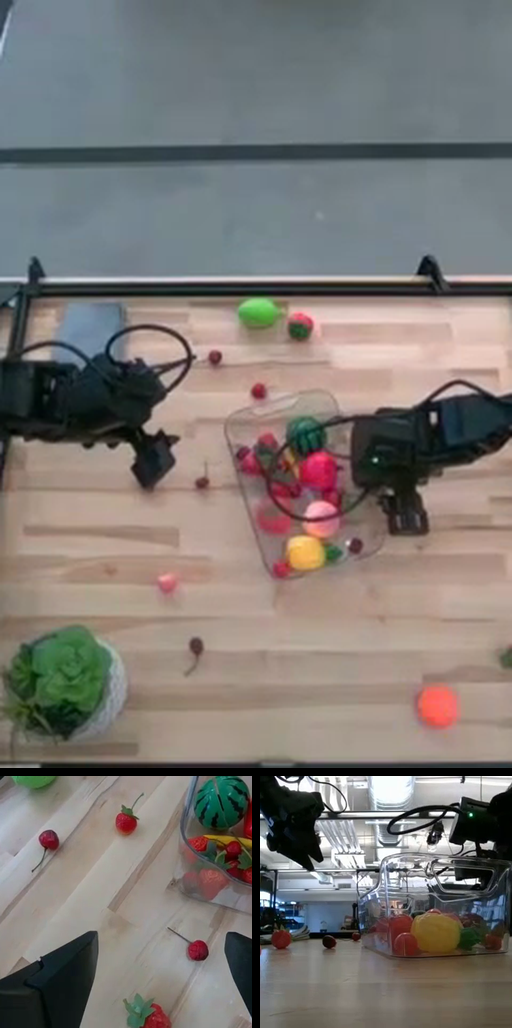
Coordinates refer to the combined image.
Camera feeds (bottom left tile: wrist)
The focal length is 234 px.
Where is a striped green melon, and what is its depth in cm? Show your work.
Position in the image: (221, 801)
Opposite edges: (203, 783), (240, 820)
Size in the image = sqrt((240 - 203)^2 + (820 - 783)^2) = 52 px
Real size ≈ 5.9 cm
Depth = focal length * real size / size in the image = 234 * 5.9 / 52 = 26.6 cm
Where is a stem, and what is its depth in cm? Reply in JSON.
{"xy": [180, 936], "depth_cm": 26.2}
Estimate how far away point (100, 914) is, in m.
0.266
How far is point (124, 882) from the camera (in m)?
0.279
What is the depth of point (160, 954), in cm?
25.5
